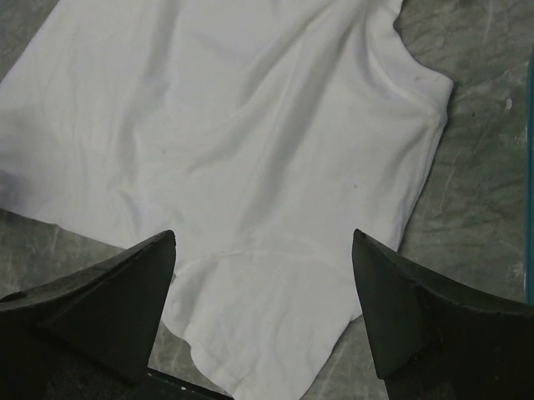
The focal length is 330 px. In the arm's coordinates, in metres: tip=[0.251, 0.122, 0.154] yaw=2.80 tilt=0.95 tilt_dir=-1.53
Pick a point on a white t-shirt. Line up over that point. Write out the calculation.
White t-shirt: pixel (260, 128)
Going straight down, the gripper lands at: (347, 216)
Error right in the picture ≈ -0.082 m
Error up in the picture ≈ 0.080 m
Picture right, in the arm's axes = (cos(yaw), sin(yaw)) = (cos(2.80), sin(2.80)) = (-0.942, 0.335)
Picture up, in the arm's axes = (-sin(yaw), cos(yaw)) = (-0.335, -0.942)
Move = error right * picture right + error up * picture up = -0.082 * (-0.942, 0.335) + 0.080 * (-0.335, -0.942) = (0.050, -0.103) m
New position = tip + move = (0.251, 0.122) + (0.050, -0.103) = (0.301, 0.019) m
Distance to move = sqrt(0.050^2 + (-0.103)^2) = 0.114 m
Lined up before the move (within 0.02 m)? 0.114 >= 0.02, so no
